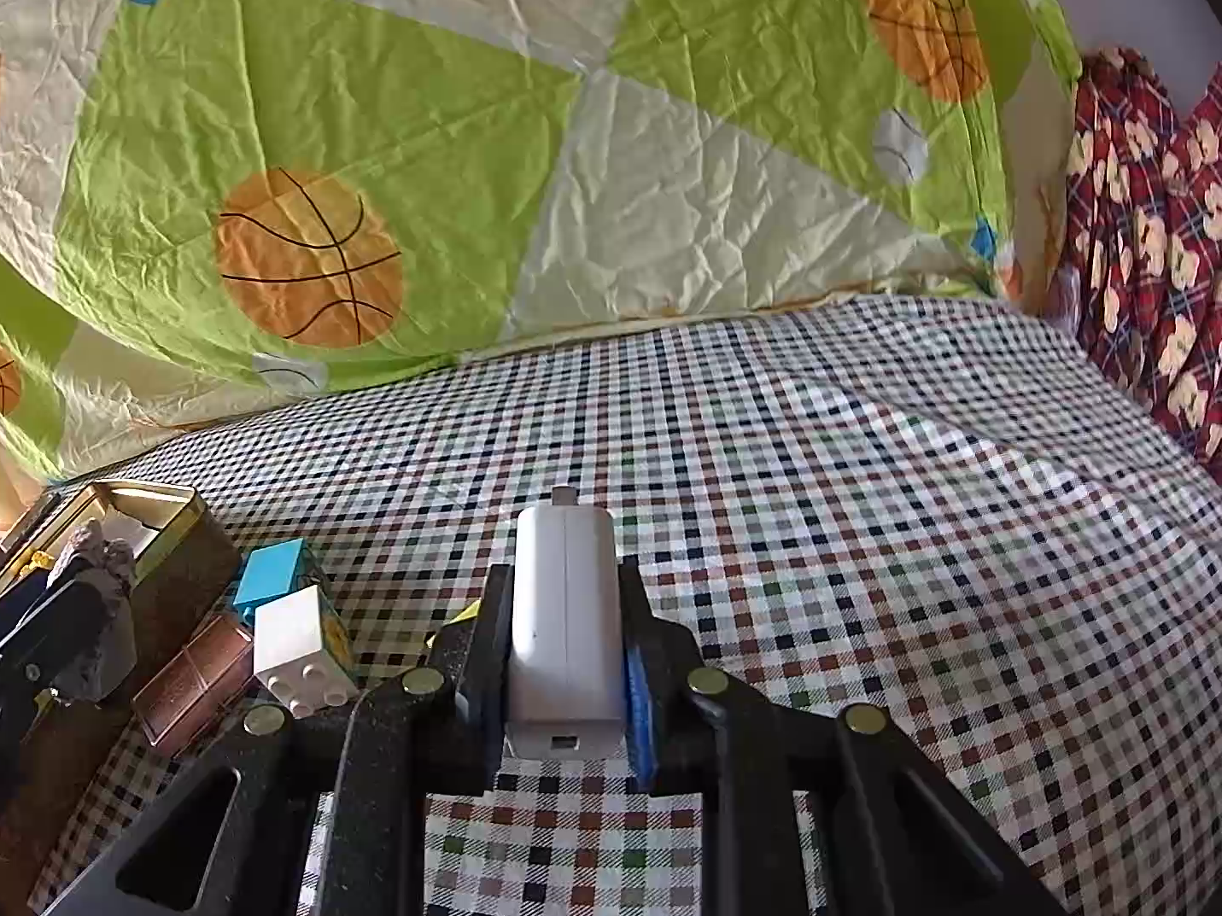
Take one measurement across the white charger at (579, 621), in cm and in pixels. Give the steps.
Actual span ≈ 2.0 cm
Endpoints: (512, 620), (622, 623)
Span in pixels = √((622 − 512)² + (623 − 620)²) = 110 px
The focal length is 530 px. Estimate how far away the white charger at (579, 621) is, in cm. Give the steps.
Depth = focal length × actual span / span in pixels = 530 × 2.0 / 110 = 9.6 cm
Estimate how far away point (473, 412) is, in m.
0.36
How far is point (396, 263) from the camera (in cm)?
36.0
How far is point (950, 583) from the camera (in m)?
0.16
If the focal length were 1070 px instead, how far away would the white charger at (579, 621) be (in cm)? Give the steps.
Depth = focal length × actual span / span in pixels = 1070 × 2.0 / 110 = 19.5 cm
